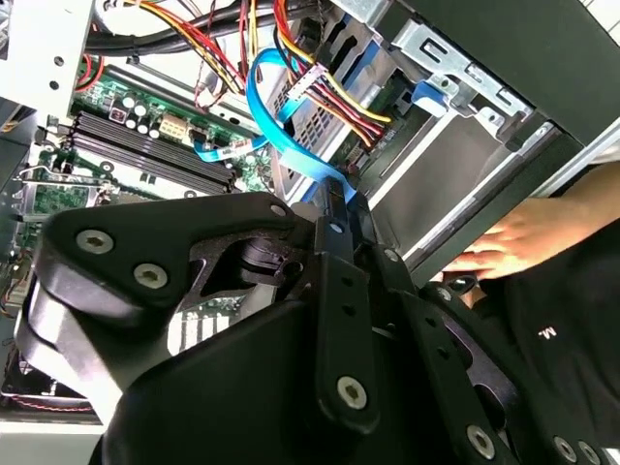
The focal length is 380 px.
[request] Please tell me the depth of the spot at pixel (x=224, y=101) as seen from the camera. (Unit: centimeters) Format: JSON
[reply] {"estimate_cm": 32.0}
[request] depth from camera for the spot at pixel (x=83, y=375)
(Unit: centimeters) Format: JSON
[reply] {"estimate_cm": 6.8}
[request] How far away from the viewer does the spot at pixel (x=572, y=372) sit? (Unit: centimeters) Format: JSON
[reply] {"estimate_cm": 59.2}
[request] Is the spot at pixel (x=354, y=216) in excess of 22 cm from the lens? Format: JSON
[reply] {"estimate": false}
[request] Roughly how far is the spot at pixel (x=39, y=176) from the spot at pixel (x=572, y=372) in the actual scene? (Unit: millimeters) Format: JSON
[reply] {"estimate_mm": 742}
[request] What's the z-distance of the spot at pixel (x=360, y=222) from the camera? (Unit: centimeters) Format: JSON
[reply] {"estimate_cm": 14.3}
